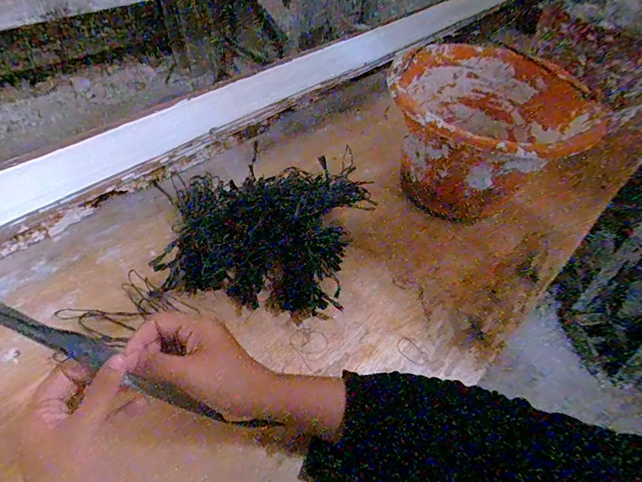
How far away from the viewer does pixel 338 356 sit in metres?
0.419

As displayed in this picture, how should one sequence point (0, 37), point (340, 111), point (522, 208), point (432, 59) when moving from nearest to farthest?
point (522, 208)
point (432, 59)
point (340, 111)
point (0, 37)

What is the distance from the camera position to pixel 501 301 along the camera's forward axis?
48.5 cm

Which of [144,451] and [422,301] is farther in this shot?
[422,301]

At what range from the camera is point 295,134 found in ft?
2.192

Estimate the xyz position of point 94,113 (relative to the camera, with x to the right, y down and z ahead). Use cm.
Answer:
(-124.6, -70.0, 209.7)

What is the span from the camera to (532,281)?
51.6 centimetres

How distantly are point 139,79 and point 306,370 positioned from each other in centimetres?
226.6

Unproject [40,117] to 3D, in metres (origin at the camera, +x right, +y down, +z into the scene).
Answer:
(-1.436, -0.629, 1.934)

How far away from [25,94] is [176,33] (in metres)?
0.817

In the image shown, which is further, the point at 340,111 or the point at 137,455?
the point at 340,111

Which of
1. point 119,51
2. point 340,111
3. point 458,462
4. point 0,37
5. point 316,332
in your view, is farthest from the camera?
point 119,51

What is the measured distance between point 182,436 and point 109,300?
0.175m

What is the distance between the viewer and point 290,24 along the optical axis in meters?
1.775

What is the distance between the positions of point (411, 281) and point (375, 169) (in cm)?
19.1

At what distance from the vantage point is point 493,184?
0.471m

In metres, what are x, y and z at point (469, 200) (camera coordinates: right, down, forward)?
(0.188, -0.051, 0.511)

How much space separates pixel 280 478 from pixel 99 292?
10.82 inches

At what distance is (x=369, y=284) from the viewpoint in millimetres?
485

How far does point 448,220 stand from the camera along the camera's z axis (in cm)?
55.5

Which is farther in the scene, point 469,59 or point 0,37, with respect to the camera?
point 0,37

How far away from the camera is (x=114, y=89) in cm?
211.5

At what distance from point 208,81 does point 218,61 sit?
135 mm
